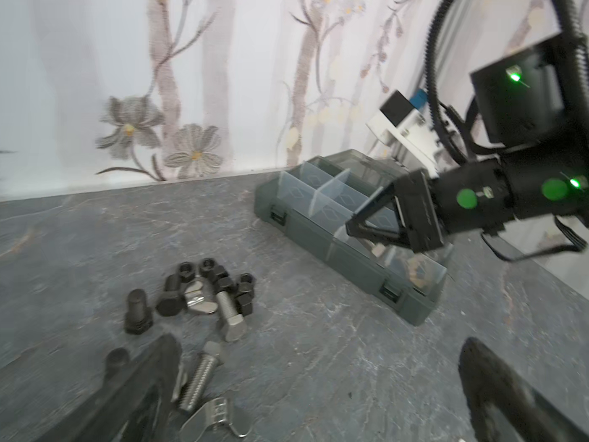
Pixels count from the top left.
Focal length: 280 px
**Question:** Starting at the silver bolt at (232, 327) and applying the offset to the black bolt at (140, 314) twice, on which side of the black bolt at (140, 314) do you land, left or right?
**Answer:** Left.

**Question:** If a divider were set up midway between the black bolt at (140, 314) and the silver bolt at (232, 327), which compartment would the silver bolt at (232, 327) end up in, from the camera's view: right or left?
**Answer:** Right.

